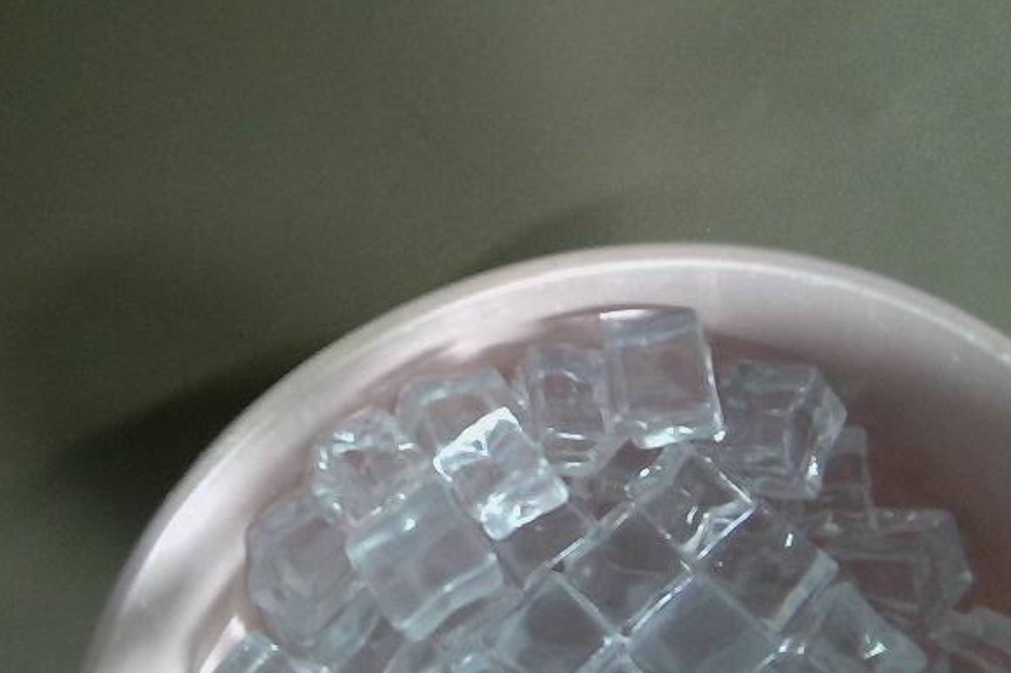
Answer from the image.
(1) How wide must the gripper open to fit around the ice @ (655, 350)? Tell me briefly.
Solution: Just about 2.1 centimeters.
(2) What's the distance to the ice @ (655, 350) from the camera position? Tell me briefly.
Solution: It's roughly 16.5 centimeters from the lens.
